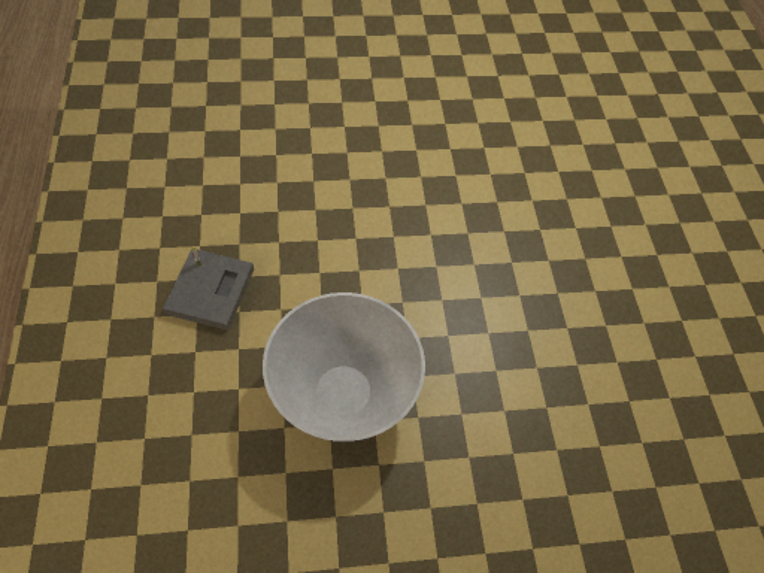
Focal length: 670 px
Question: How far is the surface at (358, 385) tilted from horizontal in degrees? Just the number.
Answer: 1

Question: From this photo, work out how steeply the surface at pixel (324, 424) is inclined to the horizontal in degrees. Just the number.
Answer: 56

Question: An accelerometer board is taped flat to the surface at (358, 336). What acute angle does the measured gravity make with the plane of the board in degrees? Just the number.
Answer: 35

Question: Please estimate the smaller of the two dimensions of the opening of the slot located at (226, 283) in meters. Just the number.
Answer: 0.017

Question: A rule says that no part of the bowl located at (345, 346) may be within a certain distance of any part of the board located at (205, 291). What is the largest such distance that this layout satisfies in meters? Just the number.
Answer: 0.093

